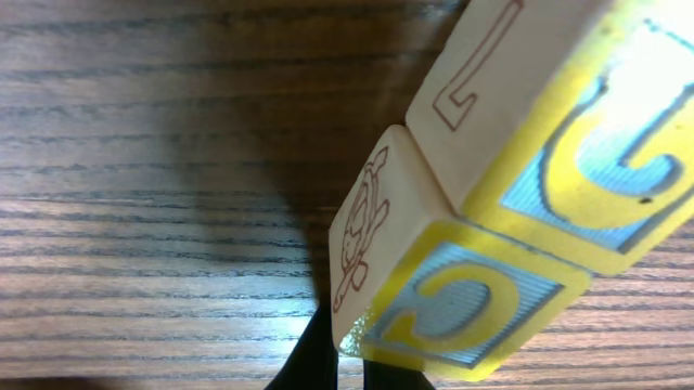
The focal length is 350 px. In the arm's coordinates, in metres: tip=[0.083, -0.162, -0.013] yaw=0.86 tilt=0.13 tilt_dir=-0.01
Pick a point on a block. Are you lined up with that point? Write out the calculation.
Block: at (449, 293)
Going straight down, the gripper lands at: (344, 317)
Offset right in the picture ≈ 0.014 m
Offset up in the picture ≈ 0.039 m
Picture right, in the arm's axes = (cos(yaw), sin(yaw)) = (cos(0.86), sin(0.86)) = (0.652, 0.758)
Picture up, in the arm's axes = (-sin(yaw), cos(yaw)) = (-0.758, 0.652)
Move = offset right × picture right + offset up × picture up = 0.014 × (0.652, 0.758) + 0.039 × (-0.758, 0.652) = (-0.020, 0.036) m
Goal = tip + move = (0.083, -0.162) + (-0.020, 0.036) = (0.063, -0.126) m
Length of the move = √((-0.020)² + 0.036²) = 0.041 m
Lined up (within 0.02 m)? 0.041 ≥ 0.02, so no
